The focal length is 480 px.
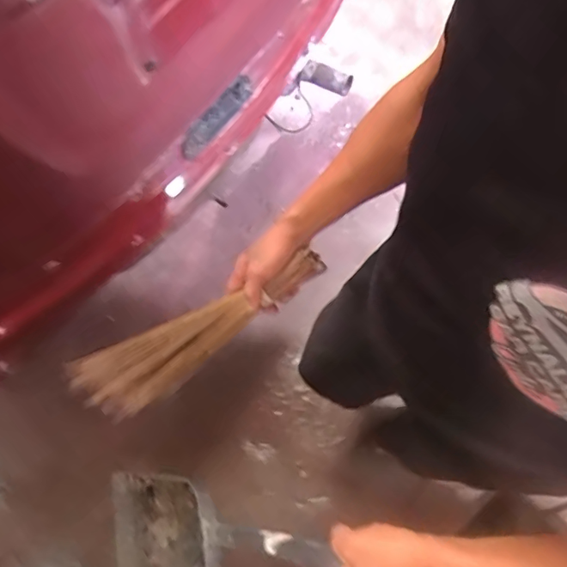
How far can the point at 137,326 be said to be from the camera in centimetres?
149.5

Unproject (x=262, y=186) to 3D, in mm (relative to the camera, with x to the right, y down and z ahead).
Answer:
(-74, -342, 1698)

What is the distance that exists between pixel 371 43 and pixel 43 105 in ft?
5.305

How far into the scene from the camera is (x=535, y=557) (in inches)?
14.65

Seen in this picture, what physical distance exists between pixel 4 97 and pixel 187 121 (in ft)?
1.026

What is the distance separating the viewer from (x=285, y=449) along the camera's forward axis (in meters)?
1.323

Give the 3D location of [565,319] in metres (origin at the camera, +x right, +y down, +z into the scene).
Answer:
(0.137, 0.017, 0.234)

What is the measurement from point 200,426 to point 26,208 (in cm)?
97.5

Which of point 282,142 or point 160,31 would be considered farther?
point 282,142

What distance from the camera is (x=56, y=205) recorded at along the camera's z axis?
0.769 metres

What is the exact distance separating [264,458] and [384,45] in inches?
64.62

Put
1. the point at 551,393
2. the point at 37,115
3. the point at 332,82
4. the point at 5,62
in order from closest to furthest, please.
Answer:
the point at 551,393, the point at 5,62, the point at 37,115, the point at 332,82

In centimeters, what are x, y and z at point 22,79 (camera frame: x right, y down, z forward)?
(-33.5, -26.2, 61.6)

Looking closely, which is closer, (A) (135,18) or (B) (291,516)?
(A) (135,18)

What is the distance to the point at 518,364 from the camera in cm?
26.9

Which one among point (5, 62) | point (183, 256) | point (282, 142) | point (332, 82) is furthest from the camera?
point (282, 142)

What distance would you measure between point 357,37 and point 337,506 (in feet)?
5.572

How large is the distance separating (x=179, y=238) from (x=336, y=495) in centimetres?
88.2

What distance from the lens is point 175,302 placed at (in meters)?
1.558

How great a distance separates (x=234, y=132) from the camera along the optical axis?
3.147 feet

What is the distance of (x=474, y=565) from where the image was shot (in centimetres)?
39.1

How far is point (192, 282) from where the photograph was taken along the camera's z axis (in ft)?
5.182

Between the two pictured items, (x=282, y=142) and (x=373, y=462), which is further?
(x=282, y=142)
